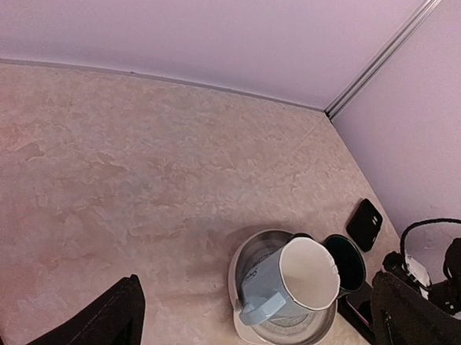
approach-axis distance from the jaw tips to the black mug seen at <348, 258>: 211 millimeters
fingertip-to-pale mug seen at <296, 282> distance: 251 millimeters
the black mug seen at <348, 258> left or right of hand: Right
